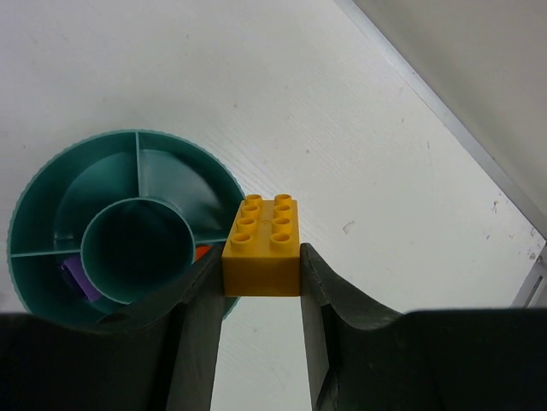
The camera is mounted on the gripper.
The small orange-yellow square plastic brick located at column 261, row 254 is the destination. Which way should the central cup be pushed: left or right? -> right
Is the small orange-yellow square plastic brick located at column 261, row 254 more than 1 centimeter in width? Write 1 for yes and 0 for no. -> 1
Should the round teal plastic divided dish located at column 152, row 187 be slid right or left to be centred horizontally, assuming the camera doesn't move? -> right
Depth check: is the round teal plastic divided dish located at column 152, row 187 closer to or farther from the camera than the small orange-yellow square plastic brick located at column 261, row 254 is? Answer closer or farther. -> farther
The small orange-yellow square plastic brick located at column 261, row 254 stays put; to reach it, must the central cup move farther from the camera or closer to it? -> closer
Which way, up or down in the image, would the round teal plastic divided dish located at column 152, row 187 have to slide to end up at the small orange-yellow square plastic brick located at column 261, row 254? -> down
